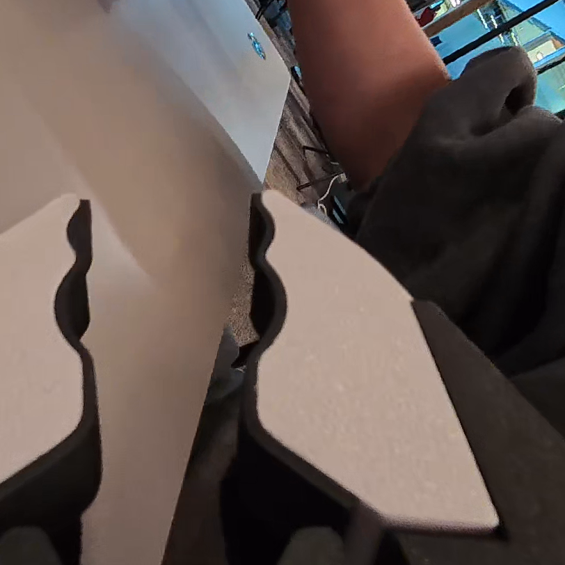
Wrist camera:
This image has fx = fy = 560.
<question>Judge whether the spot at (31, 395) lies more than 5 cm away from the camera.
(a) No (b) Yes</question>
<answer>(b)</answer>
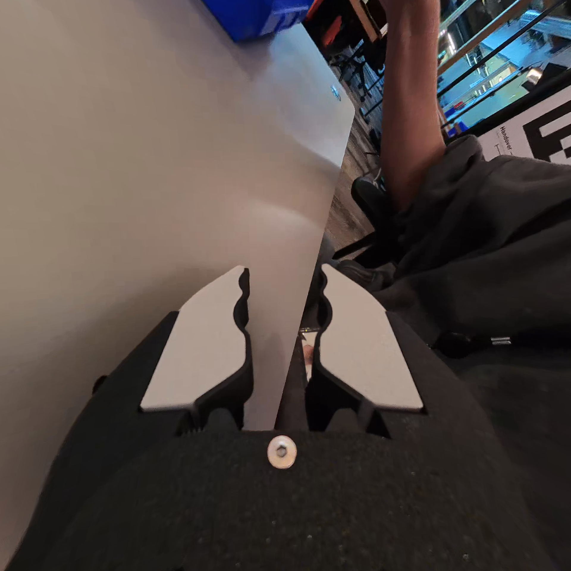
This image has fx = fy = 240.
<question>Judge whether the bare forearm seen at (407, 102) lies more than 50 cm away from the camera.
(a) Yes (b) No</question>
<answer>(b)</answer>
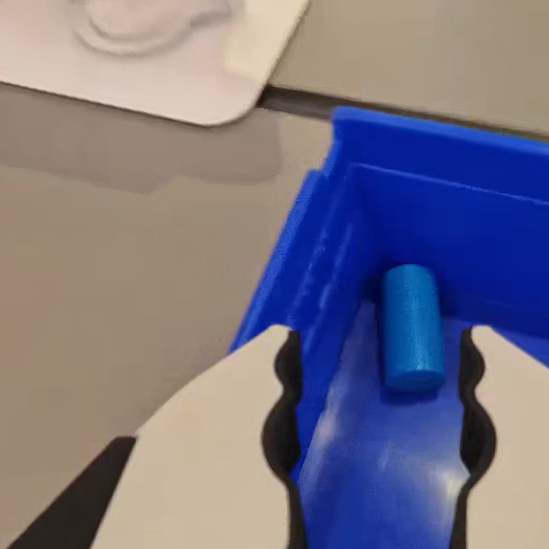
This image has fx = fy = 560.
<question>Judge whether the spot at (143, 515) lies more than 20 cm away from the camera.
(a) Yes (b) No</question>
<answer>(b)</answer>
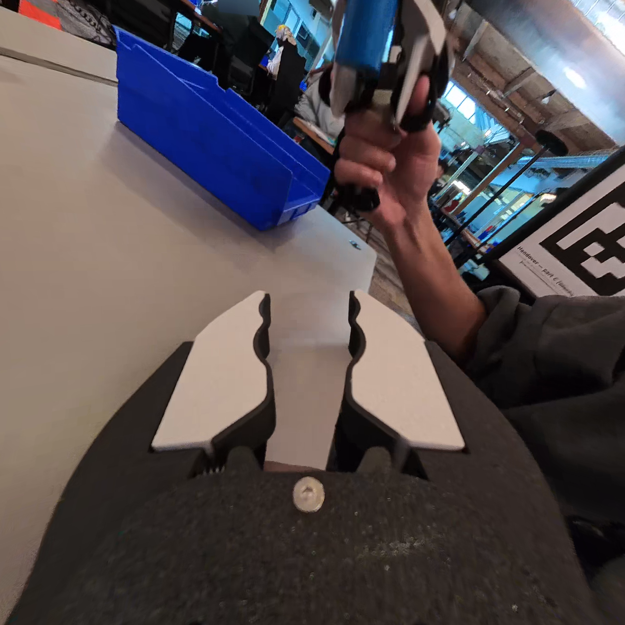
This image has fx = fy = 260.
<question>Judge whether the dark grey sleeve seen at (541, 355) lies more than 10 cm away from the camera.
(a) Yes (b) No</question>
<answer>(a)</answer>
